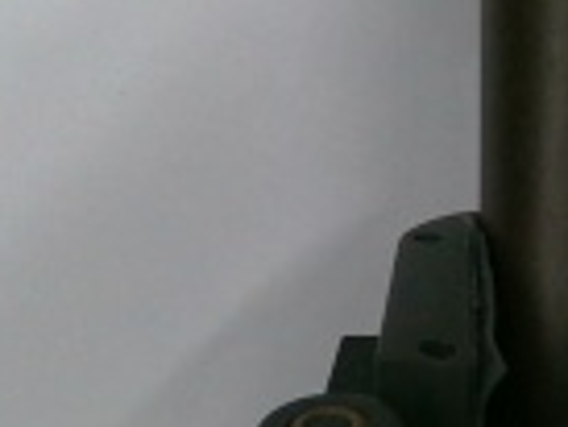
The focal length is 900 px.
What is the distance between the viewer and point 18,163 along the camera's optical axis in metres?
0.144

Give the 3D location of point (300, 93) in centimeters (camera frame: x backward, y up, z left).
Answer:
(-13.7, 1.7, -0.3)

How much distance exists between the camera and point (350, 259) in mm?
133

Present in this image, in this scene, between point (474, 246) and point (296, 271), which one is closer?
point (474, 246)

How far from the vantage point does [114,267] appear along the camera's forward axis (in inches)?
5.49

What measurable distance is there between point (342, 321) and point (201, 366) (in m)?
0.021

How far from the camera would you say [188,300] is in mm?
137

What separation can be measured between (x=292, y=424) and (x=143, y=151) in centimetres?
7.8

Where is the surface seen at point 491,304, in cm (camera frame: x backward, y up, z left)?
(-8.1, -0.8, -1.9)

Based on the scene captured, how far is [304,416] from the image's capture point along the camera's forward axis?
0.228ft

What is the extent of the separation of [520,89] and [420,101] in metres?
0.046

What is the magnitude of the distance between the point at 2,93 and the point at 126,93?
0.018 meters

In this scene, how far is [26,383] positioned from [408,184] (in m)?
0.062

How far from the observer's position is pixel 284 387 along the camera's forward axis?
133 millimetres

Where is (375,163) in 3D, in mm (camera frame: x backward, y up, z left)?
(-133, 7, -14)

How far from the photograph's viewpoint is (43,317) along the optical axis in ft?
0.462

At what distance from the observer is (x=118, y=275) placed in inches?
5.48

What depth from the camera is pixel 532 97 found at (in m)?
0.087

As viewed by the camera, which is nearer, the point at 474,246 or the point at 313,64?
the point at 474,246

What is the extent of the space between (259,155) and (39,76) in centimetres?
3.4
